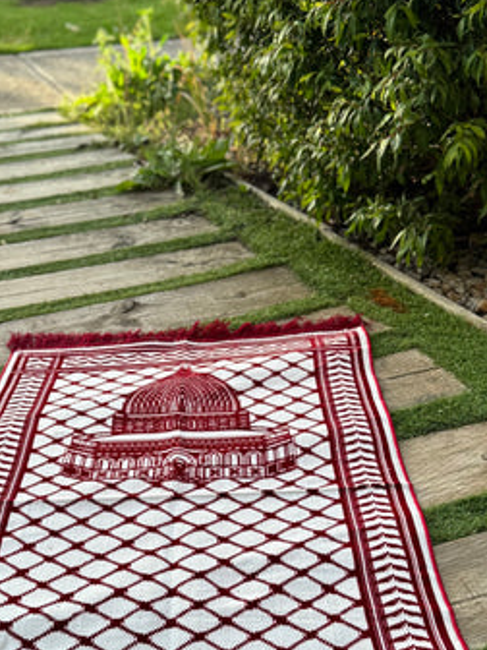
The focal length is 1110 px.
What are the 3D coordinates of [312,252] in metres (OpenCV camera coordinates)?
(0.23, -0.25, 3.86)

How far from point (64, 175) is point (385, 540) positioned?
9.66ft

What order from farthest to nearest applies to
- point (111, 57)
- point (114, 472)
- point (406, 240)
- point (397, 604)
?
point (111, 57) > point (406, 240) > point (114, 472) > point (397, 604)

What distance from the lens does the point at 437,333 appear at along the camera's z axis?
326cm

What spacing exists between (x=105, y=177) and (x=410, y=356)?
2.08 metres

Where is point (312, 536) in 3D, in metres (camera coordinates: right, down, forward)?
(0.15, 0.45, 2.32)

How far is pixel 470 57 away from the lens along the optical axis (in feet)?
9.90

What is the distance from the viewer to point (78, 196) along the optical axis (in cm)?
455

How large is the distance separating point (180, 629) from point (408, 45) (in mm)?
1815

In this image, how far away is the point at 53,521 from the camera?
94.3 inches

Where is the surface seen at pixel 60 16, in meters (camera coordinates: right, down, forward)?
(-1.31, -2.18, 8.07)

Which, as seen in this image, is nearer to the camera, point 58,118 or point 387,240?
point 387,240

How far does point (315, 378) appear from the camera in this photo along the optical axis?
9.86 ft

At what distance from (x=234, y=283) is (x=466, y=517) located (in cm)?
148

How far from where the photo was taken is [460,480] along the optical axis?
257cm

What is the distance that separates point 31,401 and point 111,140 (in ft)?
8.45

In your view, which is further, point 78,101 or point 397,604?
point 78,101

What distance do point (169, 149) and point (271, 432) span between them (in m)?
2.31

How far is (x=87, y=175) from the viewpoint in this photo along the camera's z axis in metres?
4.82

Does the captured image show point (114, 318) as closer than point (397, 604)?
No

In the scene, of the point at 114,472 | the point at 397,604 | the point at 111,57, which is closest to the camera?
the point at 397,604

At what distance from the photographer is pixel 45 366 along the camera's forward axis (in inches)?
123

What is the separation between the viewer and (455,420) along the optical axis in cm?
282
